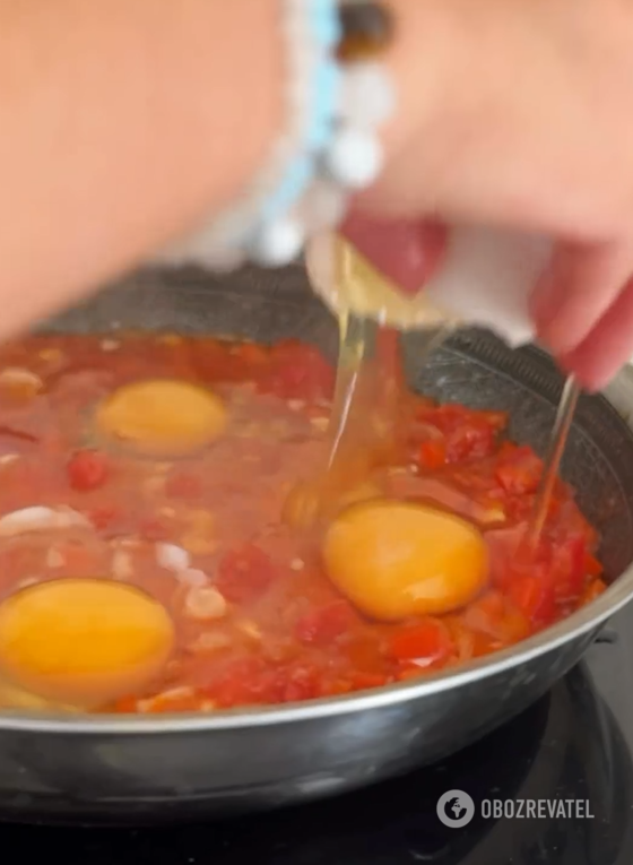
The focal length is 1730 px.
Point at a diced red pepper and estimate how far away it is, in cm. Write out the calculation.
Pixel: (422, 641)
Opposite edges: (389, 647), (450, 637)
Size in the image = √((450 − 389)² + (647 − 637)²) = 62 px
Real size ≈ 1.5 cm
Depth = focal length × real size / size in the image = 1730 × 1.5 / 62 = 41.9 cm
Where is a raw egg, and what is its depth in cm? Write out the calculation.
Pixel: (405, 559)
Opposite edges: (323, 550), (487, 569)
Size in the image = √((487 − 323)² + (569 − 550)²) = 165 px
Real size ≈ 4.2 cm
Depth = focal length × real size / size in the image = 1730 × 4.2 / 165 = 44.0 cm
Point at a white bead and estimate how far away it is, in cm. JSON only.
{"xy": [366, 95], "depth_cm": 25.6}
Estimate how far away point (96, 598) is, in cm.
41.1
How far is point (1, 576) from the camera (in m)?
0.43
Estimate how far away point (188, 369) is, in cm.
53.0
